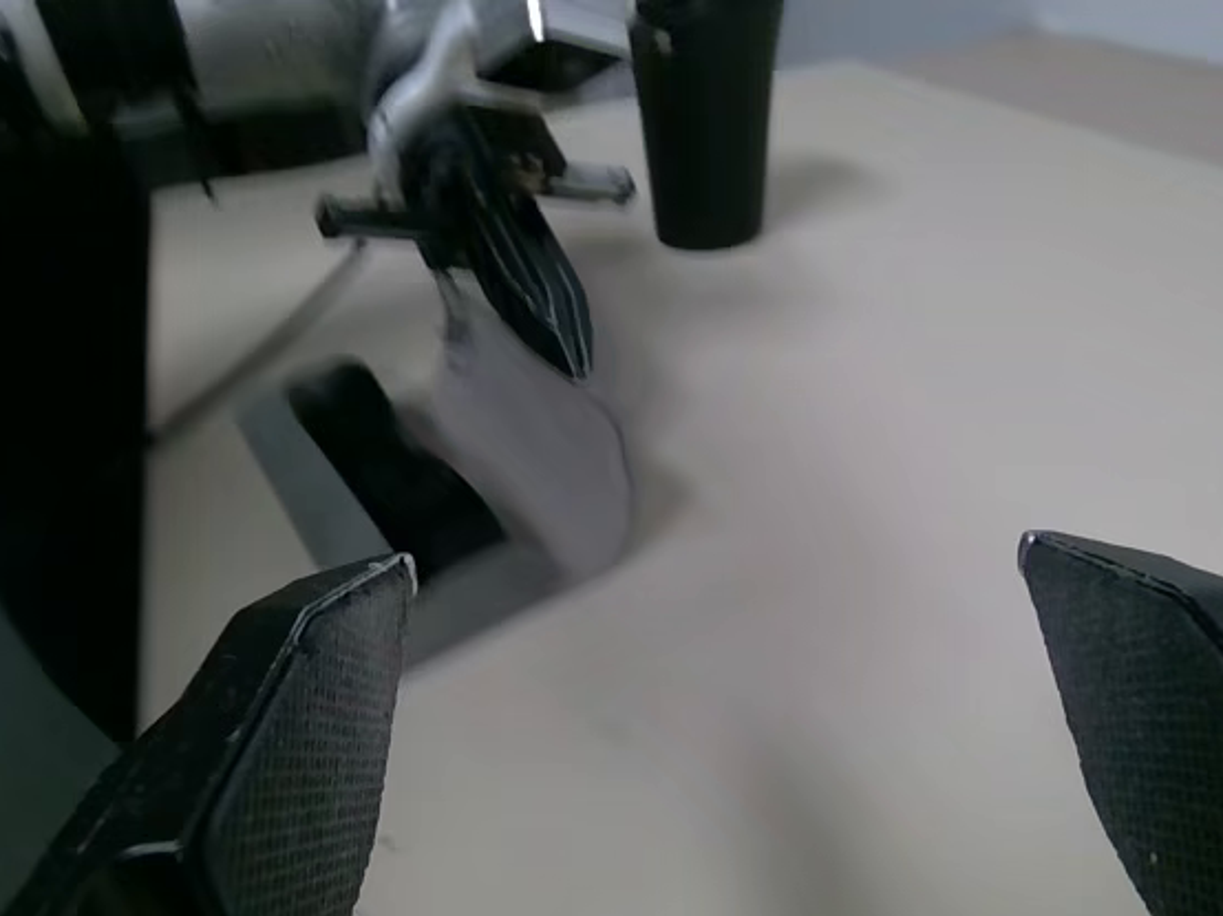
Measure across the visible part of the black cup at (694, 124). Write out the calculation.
Physical size ≈ 6.3 cm
Opposite edges: (643, 124), (767, 124)
Size in pixels = 767 - 643 = 124 px
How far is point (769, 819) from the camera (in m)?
0.198
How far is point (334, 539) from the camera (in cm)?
28.0
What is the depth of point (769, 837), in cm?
19.4
